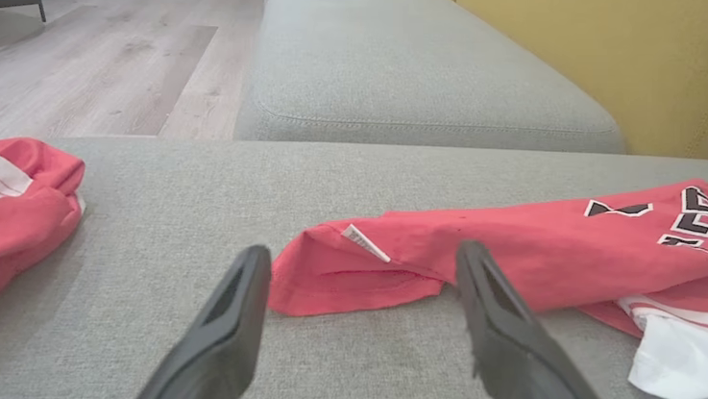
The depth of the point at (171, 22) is 90 inches.
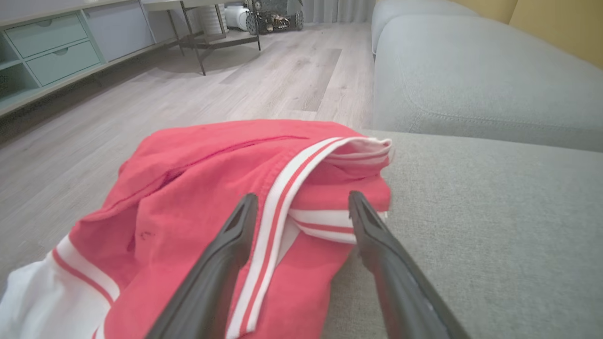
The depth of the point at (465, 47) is 25 inches.
